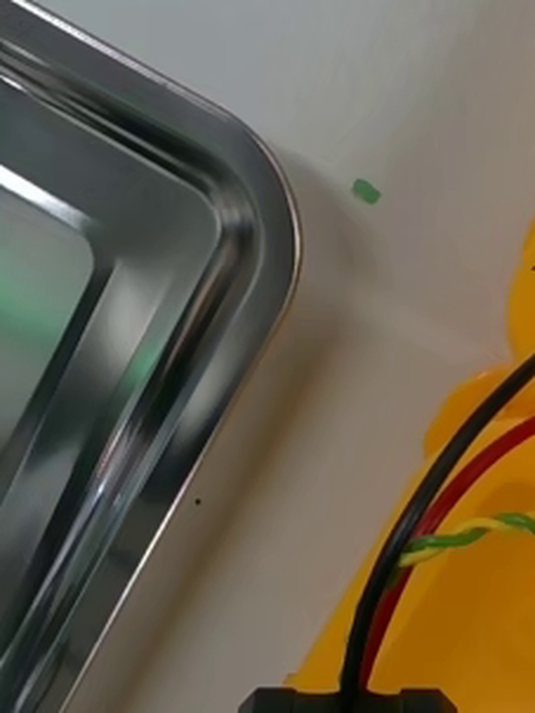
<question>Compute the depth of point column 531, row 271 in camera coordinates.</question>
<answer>approximately 7.6 inches</answer>
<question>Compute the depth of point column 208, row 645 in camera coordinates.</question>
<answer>approximately 12.4 inches</answer>
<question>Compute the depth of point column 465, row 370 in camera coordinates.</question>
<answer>approximately 10.7 inches</answer>
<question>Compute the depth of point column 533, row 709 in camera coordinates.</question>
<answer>approximately 11.6 inches</answer>
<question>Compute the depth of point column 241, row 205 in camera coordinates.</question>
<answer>approximately 9.9 inches</answer>
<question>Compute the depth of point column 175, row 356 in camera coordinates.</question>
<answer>approximately 11.1 inches</answer>
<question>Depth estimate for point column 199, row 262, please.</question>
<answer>approximately 10.9 inches</answer>
